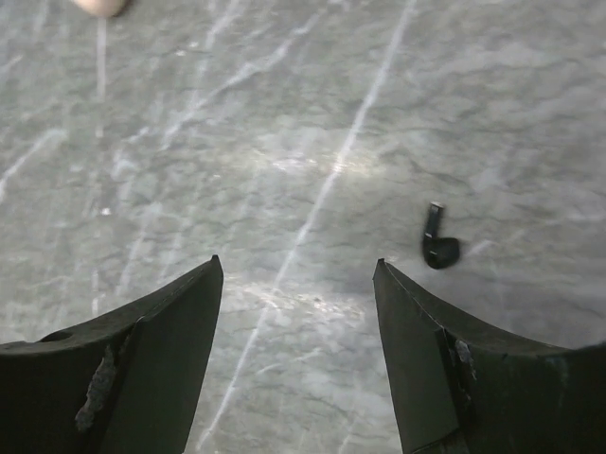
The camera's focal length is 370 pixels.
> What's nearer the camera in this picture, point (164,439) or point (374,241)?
point (164,439)
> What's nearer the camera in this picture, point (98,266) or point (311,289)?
point (311,289)
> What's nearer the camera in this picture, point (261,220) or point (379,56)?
point (379,56)
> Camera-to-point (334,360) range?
20.7 cm
